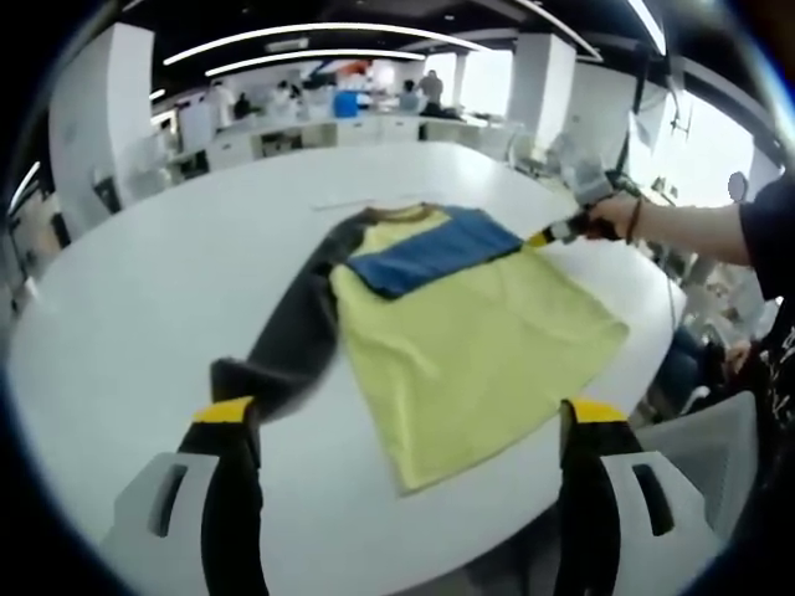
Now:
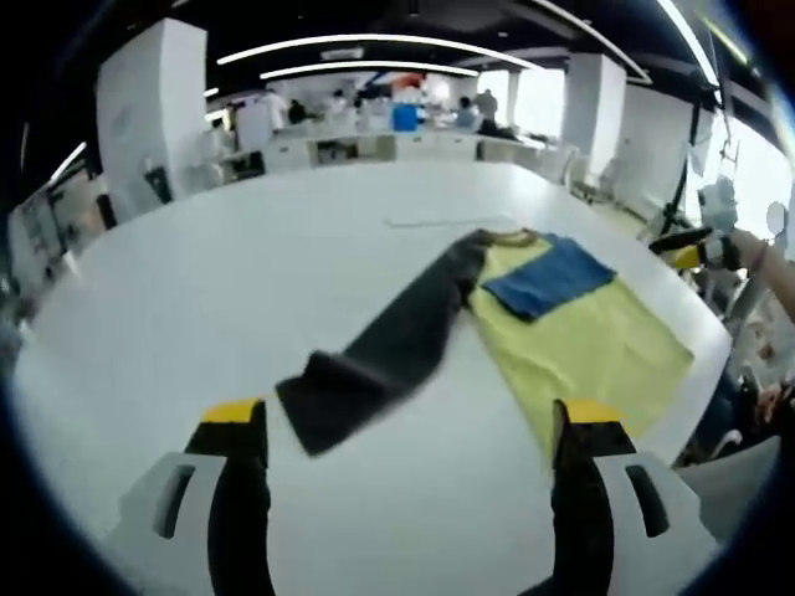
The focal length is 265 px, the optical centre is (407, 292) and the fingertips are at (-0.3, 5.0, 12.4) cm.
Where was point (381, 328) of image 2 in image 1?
[276, 322]
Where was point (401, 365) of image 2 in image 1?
[300, 354]
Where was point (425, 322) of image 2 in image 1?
[310, 308]
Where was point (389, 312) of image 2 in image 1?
[283, 303]
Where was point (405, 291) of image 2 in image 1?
[296, 278]
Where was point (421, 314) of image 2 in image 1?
[305, 301]
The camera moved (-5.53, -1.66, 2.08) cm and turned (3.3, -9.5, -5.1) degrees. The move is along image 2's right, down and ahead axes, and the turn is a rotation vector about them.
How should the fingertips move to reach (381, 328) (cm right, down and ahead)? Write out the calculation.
Match in image 1: (276, 322)
Lens distortion: too large to triangulate
Depth ≈ 29.1 cm
Right of the camera = (x − centre x) × depth ÷ focal length = (381 − 407) × 29.1 ÷ 265 = -2.9 cm
Down from the camera = (y − centre y) × depth ÷ focal length = (328 − 292) × 29.1 ÷ 265 = 4.0 cm
From the fingertips = (right, down, depth) − fingertips = (-2.9, 4.0, 29.1) − (-0.3, 5.0, 12.4) = (-2.6, -1.0, 16.7) cm
Between the fingers? no
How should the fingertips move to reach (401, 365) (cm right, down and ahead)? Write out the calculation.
Match in image 1: (300, 354)
Lens distortion: too large to triangulate
Depth ≈ 25.5 cm
Right of the camera ≈ -0.6 cm
Down from the camera ≈ 7.2 cm
From the fingertips = (right, down, depth) − fingertips = (-0.6, 7.2, 25.5) − (-0.3, 5.0, 12.4) = (-0.3, 2.2, 13.1) cm
Between the fingers? no
